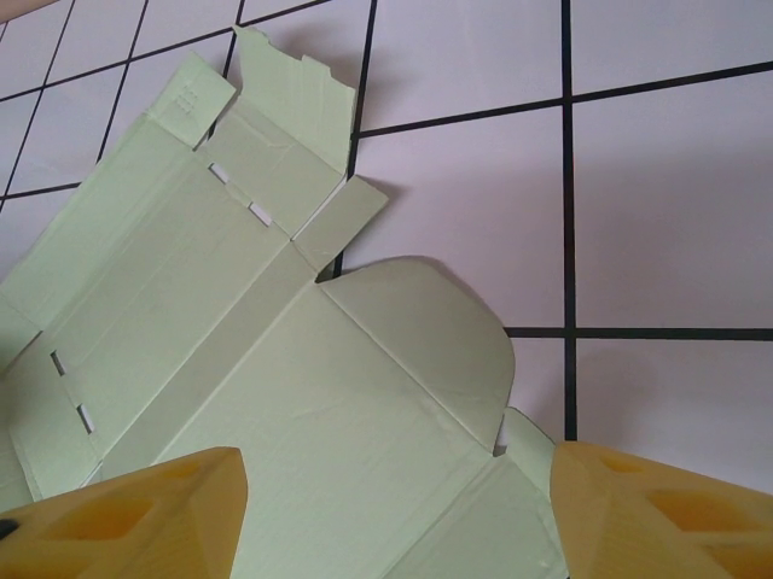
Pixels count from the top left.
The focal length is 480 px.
Query: The box @ (x=302, y=386) — depth?
Result: 20.8 centimeters
Query: do i go right to grab the box @ (x=302, y=386)?
Result: No
